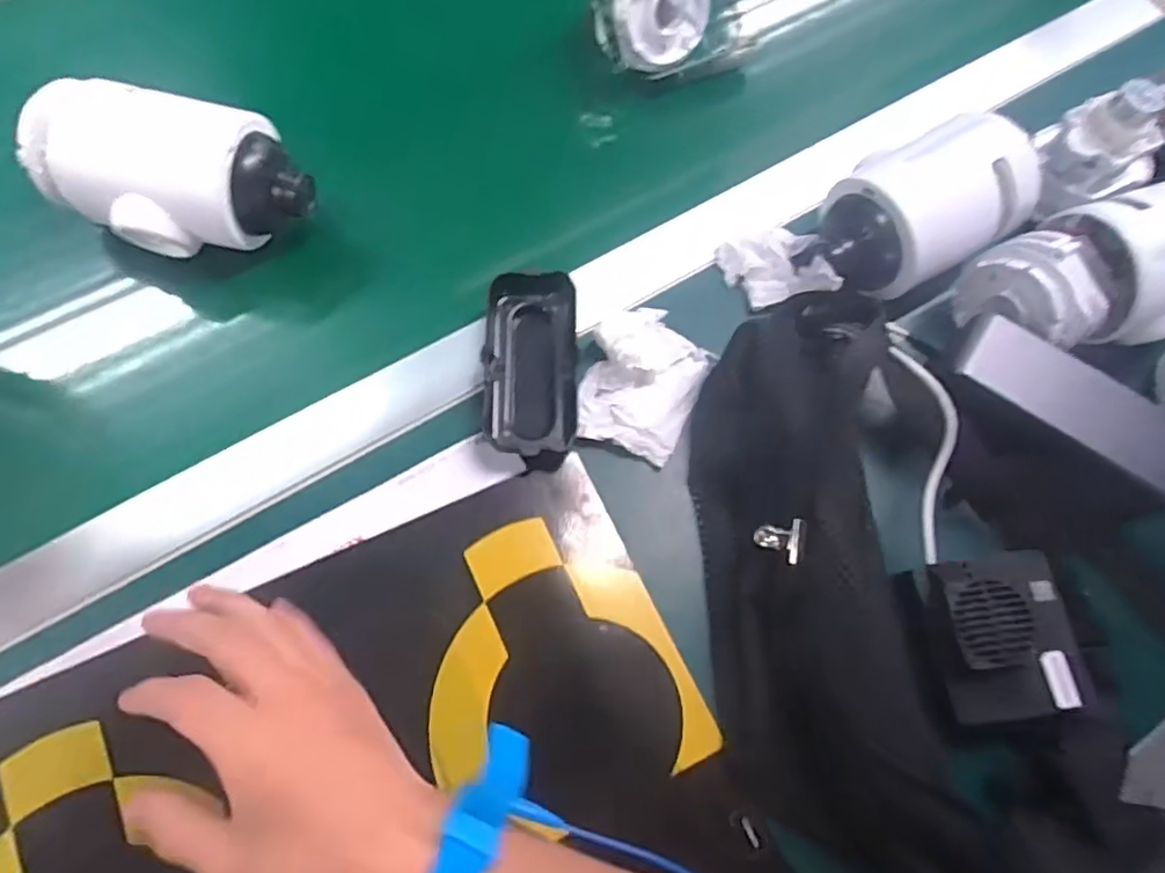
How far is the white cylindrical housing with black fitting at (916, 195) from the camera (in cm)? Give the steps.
Opposite edges: (825, 258), (1033, 146)
True size ≈ 12.9 cm
Apparent size = sqrt((1033 - 825)^2 + (258 - 146)^2) = 236 px
Focal length ≈ 710 px
Distance from the camera = focal length * true size / apparent size = 710 * 12.9 / 236 = 38.8 cm
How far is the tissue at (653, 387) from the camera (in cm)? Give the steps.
Opposite edges: (666, 311), (615, 446)
True size ≈ 8.0 cm
Apparent size = sqrt((666 - 615)^2 + (446 - 311)^2) = 144 px
Distance from the camera = focal length * true size / apparent size = 710 * 8.0 / 144 = 39.4 cm
